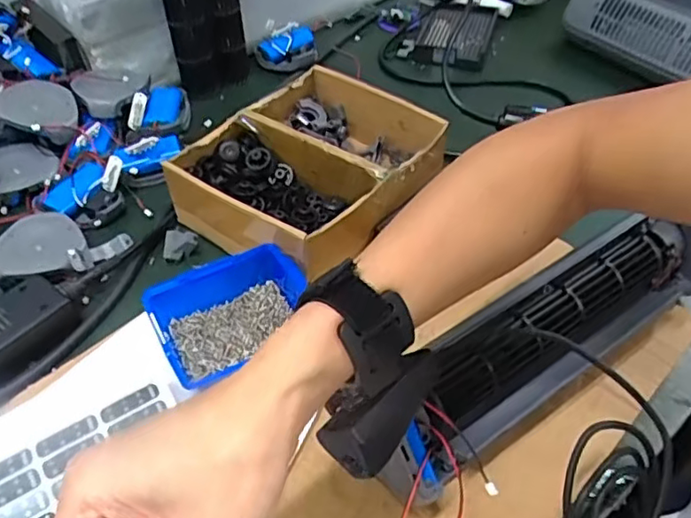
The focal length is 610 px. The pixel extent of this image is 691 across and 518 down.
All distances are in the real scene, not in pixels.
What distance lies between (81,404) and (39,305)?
0.093 metres

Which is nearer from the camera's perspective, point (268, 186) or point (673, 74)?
point (268, 186)

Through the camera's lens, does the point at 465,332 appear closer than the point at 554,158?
No

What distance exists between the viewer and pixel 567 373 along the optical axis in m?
0.405

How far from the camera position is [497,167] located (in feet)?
1.010

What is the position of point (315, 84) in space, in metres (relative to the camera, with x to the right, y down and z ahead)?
(-0.031, -0.184, 0.639)

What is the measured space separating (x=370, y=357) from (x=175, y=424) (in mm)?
85

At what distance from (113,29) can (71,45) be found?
0.049 metres

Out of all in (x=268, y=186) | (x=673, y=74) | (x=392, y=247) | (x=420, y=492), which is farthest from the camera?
(x=673, y=74)

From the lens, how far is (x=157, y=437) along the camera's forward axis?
230mm

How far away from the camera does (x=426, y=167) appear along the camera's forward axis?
23.43 inches

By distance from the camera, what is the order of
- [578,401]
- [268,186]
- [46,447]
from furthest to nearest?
[268,186] → [578,401] → [46,447]

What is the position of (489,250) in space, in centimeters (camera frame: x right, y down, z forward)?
(7.0, -0.4, 29.5)

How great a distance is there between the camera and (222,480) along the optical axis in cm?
22.4

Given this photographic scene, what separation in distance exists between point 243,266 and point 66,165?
0.264m

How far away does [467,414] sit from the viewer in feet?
1.287

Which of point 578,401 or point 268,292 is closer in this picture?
point 578,401

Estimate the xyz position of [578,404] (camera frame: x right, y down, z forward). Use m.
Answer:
(0.167, 0.103, 0.432)

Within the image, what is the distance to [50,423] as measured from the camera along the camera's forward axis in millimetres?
405

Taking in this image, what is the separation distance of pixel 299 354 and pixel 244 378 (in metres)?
0.024

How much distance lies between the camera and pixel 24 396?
43.9 cm

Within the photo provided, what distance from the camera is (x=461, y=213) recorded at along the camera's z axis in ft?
0.966

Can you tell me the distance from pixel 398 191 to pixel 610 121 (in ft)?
0.847
